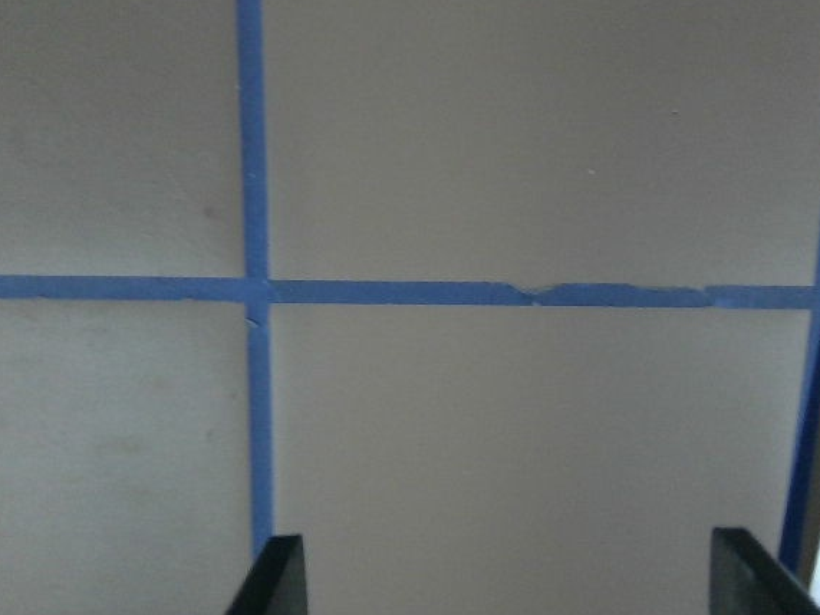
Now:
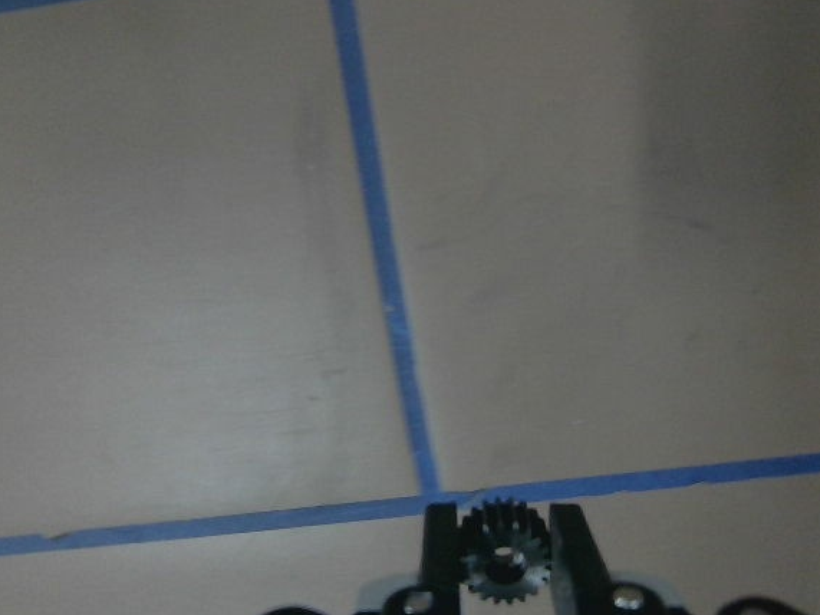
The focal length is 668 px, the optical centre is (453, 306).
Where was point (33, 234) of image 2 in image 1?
out of view
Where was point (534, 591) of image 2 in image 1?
on the gripper
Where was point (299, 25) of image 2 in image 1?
out of view
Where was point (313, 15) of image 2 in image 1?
out of view
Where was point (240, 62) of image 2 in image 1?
out of view
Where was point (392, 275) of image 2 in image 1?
out of view
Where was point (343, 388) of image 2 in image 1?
out of view
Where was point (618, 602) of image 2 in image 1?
on the gripper
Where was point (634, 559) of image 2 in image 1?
out of view
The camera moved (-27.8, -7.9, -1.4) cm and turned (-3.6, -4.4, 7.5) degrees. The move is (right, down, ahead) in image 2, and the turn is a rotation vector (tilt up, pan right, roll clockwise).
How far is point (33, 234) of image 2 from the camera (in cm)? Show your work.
Match in image 1: out of view, so can't triangulate
Depth ≈ 28.6 cm
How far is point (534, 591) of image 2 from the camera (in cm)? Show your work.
Match in image 1: it moves with the camera, so can't triangulate
Depth ≈ 12.4 cm
